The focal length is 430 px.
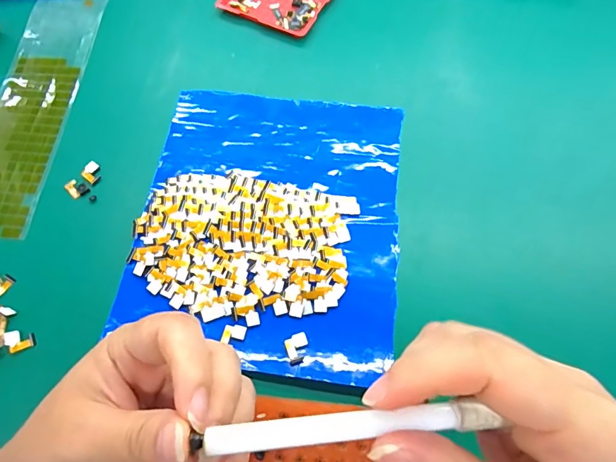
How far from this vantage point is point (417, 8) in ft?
1.393

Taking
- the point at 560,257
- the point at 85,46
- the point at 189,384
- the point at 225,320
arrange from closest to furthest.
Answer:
1. the point at 189,384
2. the point at 225,320
3. the point at 560,257
4. the point at 85,46

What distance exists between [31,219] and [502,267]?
35.8 centimetres

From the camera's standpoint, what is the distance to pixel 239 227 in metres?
0.321

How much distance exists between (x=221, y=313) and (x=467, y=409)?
187 millimetres

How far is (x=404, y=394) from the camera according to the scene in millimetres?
135

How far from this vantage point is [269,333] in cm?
29.1

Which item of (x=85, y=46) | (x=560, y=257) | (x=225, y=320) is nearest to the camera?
(x=225, y=320)

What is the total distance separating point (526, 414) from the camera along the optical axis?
128 millimetres

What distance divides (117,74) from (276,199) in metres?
0.207

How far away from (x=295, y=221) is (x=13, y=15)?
369 mm

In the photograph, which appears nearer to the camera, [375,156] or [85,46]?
[375,156]

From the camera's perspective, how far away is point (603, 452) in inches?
4.97

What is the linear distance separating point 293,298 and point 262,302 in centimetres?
2.1

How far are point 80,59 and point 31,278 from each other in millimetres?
223

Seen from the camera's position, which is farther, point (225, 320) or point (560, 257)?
point (560, 257)

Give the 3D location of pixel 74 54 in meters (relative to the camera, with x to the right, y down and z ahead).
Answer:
(-0.229, -0.173, 0.400)

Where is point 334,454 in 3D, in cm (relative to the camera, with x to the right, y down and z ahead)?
(1.1, 9.9, 19.4)

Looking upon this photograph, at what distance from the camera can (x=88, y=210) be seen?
0.329 m

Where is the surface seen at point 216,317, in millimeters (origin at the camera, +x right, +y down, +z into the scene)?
(-65, 60, 295)

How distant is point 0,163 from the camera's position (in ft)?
1.259

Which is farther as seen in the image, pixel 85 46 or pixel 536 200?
pixel 85 46

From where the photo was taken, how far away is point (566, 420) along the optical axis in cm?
12.8
